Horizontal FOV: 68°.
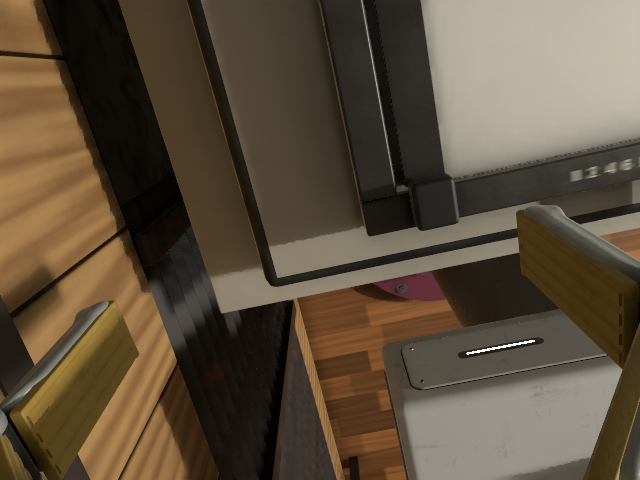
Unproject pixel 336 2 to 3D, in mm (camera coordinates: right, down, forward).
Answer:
(8, -122, 242)

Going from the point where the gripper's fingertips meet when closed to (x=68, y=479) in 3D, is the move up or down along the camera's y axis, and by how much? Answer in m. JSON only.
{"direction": "down", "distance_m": 0.096}

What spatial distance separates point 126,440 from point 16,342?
140mm

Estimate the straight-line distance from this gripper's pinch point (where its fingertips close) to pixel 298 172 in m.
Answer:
0.142

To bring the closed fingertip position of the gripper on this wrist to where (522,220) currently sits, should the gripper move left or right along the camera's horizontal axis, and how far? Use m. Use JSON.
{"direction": "right", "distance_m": 0.068}

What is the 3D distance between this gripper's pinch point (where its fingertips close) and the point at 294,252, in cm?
14.7

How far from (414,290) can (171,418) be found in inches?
33.97

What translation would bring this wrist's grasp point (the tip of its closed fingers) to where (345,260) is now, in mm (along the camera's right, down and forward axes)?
(18, -2, 148)

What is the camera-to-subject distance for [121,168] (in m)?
0.394

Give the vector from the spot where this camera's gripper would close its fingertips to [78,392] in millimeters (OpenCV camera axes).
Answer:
(-71, 29, -32)

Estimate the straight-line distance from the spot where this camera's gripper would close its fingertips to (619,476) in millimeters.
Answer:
114

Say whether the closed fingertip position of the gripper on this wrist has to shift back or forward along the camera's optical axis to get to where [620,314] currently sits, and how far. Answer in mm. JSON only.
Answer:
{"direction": "back", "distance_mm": 60}

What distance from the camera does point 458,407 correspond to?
0.922 feet

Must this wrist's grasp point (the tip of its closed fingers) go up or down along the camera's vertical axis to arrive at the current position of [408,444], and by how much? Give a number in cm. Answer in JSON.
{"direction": "down", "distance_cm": 10.9}

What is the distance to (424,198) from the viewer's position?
0.259 m

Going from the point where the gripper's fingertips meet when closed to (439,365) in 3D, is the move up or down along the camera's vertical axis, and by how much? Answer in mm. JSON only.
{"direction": "down", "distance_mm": 66}

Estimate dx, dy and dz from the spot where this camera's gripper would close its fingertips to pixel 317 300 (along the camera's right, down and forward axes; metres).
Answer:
(-0.006, 0.141, 1.061)

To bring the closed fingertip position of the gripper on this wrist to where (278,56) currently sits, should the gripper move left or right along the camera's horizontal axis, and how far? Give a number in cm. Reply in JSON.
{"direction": "left", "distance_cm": 2.4}

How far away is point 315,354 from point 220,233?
3.136 feet

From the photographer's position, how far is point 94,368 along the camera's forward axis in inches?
5.90
